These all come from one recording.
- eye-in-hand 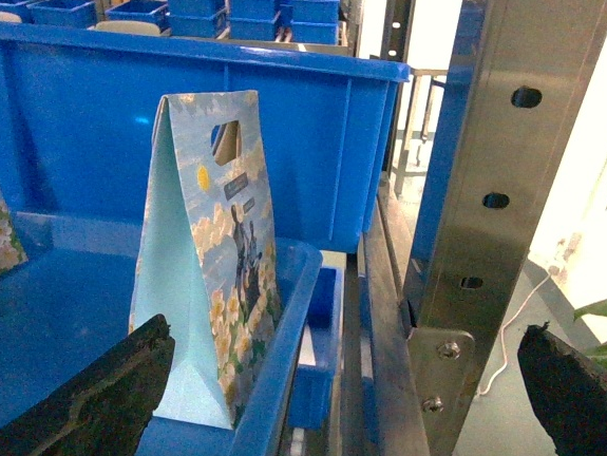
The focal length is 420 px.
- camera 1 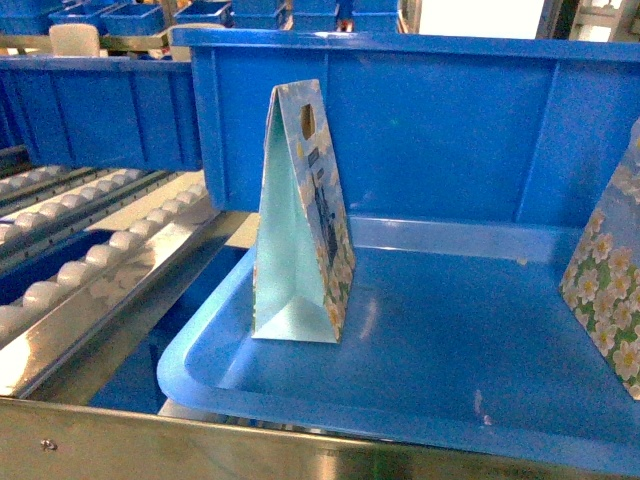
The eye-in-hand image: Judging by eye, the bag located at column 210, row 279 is 0.186 meters from the camera.
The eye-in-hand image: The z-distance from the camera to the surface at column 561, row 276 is 1.534 meters.
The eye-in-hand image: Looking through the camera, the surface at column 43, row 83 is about 0.360 meters away.
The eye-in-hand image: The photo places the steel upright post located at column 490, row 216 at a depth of 0.206 meters.
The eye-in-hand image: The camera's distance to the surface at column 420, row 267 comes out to 0.247 meters.
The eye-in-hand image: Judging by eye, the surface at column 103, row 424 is 0.074 meters from the camera.
